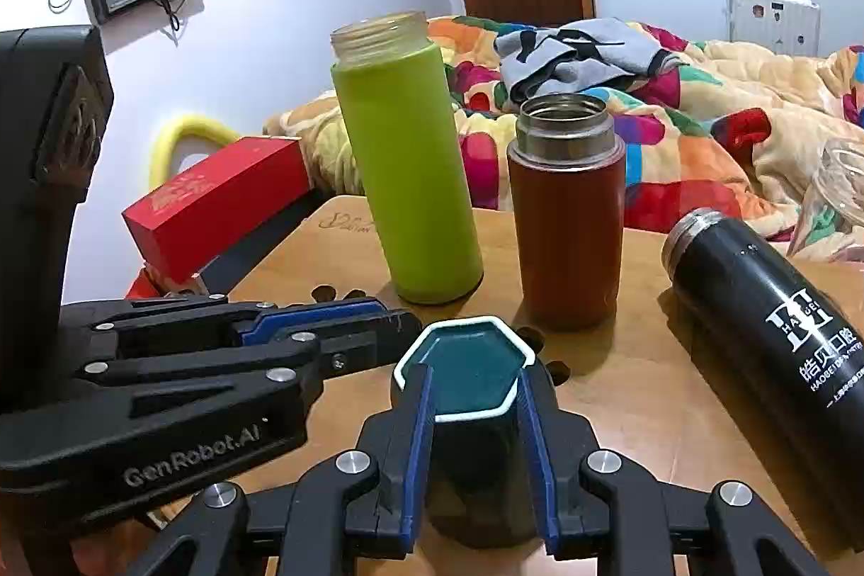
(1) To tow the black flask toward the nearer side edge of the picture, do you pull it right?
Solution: yes
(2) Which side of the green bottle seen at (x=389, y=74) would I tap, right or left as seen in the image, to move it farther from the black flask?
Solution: right
